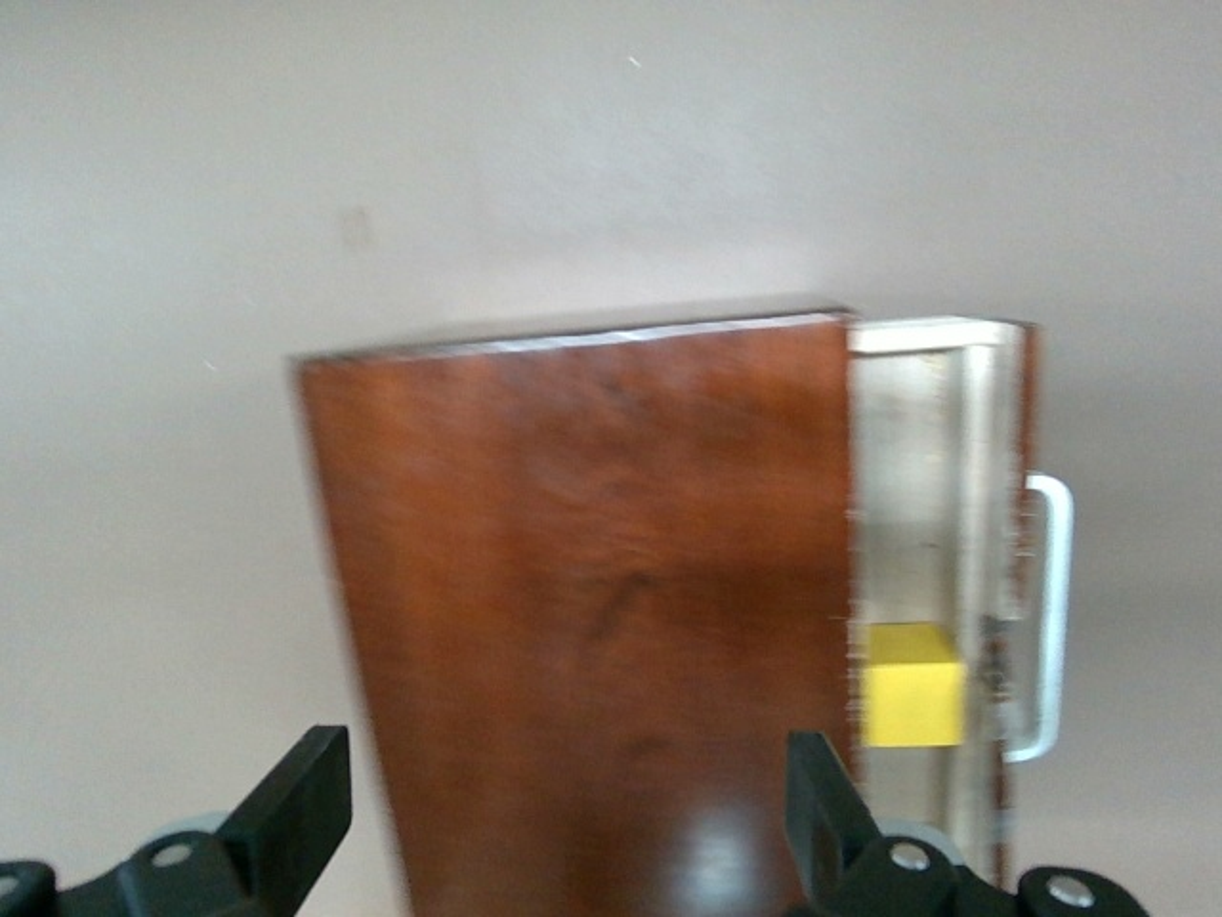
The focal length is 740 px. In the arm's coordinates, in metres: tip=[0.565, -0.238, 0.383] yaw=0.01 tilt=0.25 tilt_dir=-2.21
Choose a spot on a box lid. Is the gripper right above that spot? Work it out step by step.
Box lid: at (592, 614)
Going straight down, the gripper lands at: (654, 491)
Offset right in the picture ≈ -0.030 m
Offset up in the picture ≈ -0.063 m
Picture right, in the arm's axes = (cos(yaw), sin(yaw)) = (cos(0.01), sin(0.01)) = (1.000, 0.010)
Picture up, in the arm's axes = (-sin(yaw), cos(yaw)) = (-0.010, 1.000)
Move = offset right * picture right + offset up * picture up = -0.030 * (1.000, 0.010) + (-0.063) * (-0.010, 1.000) = (-0.029, -0.063) m
Goal = tip + move = (0.565, -0.238) + (-0.029, -0.063) = (0.536, -0.301) m
Distance to move = sqrt((-0.029)^2 + (-0.063)^2) = 0.069 m
Lined up (within 0.02 m)? 0.069 >= 0.02, so no
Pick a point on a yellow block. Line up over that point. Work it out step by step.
Yellow block: at (913, 686)
Going straight down, the gripper lands at: (654, 491)
Offset right in the picture ≈ 0.131 m
Offset up in the picture ≈ -0.113 m
Picture right, in the arm's axes = (cos(yaw), sin(yaw)) = (cos(0.01), sin(0.01)) = (1.000, 0.010)
Picture up, in the arm's axes = (-sin(yaw), cos(yaw)) = (-0.010, 1.000)
Move = offset right * picture right + offset up * picture up = 0.131 * (1.000, 0.010) + (-0.113) * (-0.010, 1.000) = (0.132, -0.112) m
Goal = tip + move = (0.565, -0.238) + (0.132, -0.112) = (0.697, -0.350) m
Distance to move = sqrt(0.132^2 + (-0.112)^2) = 0.173 m
Lined up already (within 0.02 m)? 0.173 >= 0.02, so no
